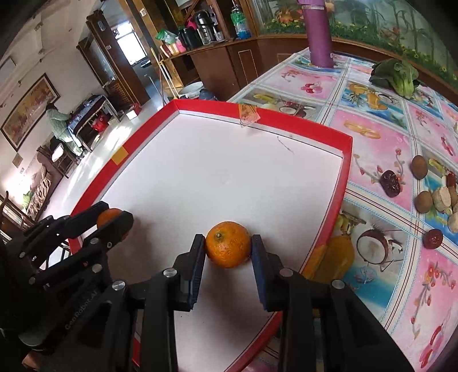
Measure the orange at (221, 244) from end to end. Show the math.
Actual span: about 2.9 cm
Opposite edges: (205, 244), (250, 244)
Apparent span = 250 - 205 = 45 px
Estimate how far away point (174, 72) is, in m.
1.554
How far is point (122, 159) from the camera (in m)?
0.220
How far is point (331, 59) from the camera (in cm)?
28.1
